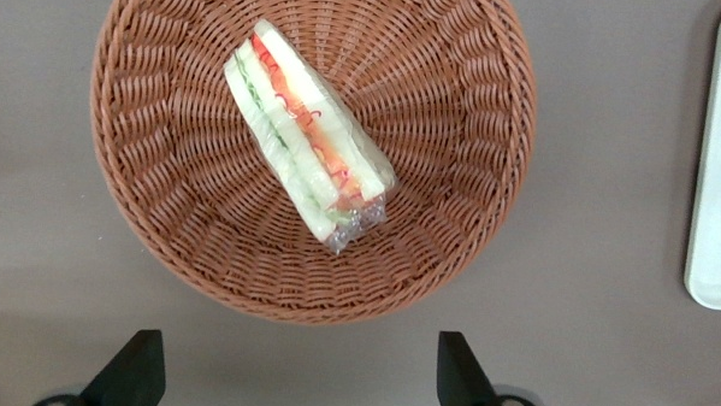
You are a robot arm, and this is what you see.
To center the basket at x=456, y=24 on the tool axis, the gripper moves 92 millimetres to the right and 135 millimetres up.
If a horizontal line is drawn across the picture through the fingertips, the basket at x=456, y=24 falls above it.
